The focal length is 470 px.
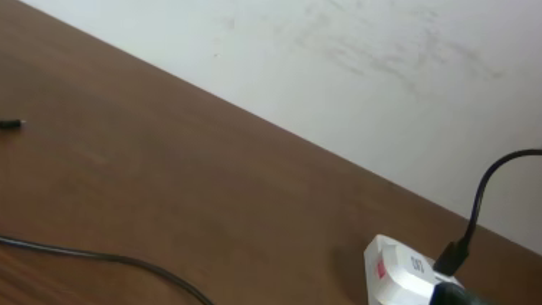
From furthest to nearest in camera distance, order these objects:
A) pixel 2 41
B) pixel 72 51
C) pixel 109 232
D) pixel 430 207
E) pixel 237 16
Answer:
pixel 430 207 → pixel 237 16 → pixel 72 51 → pixel 2 41 → pixel 109 232

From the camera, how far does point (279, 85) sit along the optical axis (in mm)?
628

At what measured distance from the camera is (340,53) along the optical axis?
60.4cm

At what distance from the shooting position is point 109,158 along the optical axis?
0.414 metres

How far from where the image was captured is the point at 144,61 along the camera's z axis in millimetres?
626

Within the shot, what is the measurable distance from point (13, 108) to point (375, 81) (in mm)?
430

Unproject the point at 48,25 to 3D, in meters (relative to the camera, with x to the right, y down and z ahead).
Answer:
(-0.296, -0.169, 0.579)

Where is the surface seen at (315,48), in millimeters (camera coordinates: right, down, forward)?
(55, -133, 603)

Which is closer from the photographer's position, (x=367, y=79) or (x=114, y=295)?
(x=114, y=295)

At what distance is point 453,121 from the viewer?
2.069 feet

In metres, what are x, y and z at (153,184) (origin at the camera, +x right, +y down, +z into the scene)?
(-0.107, 0.029, 0.413)

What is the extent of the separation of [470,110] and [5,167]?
54.0 cm

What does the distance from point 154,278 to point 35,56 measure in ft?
1.051

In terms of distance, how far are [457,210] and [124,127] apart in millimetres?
473

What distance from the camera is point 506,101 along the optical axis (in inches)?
24.17

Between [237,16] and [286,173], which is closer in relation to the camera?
[286,173]

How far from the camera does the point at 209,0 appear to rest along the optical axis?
1.920ft

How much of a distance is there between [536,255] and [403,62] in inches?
13.23

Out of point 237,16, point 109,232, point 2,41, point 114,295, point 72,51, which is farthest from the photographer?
point 237,16

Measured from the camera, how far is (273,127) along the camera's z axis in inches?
25.37

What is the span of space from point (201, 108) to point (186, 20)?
0.393ft

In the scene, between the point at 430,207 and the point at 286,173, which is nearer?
the point at 286,173

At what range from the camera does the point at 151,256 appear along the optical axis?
343 mm
